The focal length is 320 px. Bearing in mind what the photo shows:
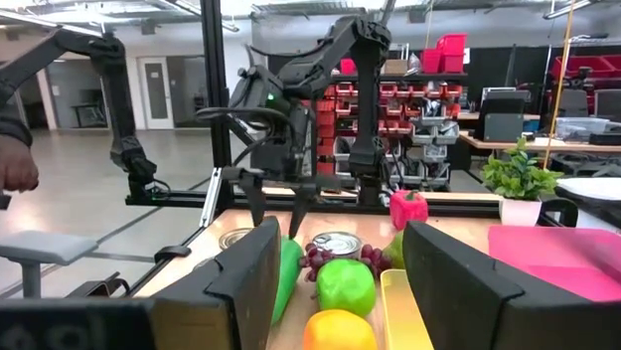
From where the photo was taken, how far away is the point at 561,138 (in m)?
2.15

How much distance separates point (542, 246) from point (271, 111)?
0.48 meters

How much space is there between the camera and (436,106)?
2175 millimetres

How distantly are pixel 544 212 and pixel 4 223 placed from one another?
3.75 metres

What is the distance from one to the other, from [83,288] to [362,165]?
55.0 centimetres

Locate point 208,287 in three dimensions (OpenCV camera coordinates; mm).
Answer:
(-20, 22, 61)

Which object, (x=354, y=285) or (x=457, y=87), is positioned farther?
(x=457, y=87)

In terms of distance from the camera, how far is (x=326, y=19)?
488.0cm

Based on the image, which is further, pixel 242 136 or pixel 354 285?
pixel 242 136

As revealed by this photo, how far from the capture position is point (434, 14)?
15.442 feet

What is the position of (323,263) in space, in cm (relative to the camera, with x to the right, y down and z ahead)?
(1.8, 12.6, 45.4)

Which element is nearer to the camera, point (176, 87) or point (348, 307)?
point (348, 307)

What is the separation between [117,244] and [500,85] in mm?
5000

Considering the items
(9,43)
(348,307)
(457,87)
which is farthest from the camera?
(9,43)

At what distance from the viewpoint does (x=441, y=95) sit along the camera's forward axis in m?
2.17

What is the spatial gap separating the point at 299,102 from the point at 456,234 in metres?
0.42

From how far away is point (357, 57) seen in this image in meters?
0.68

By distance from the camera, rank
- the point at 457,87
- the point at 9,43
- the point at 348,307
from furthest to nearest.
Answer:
the point at 9,43, the point at 457,87, the point at 348,307

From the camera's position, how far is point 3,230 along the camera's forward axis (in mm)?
2586

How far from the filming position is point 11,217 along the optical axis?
2.84 meters

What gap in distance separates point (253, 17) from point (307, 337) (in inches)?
210.19

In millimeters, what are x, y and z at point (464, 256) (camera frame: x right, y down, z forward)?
(36, 19, 75)

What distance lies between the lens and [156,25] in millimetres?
4947
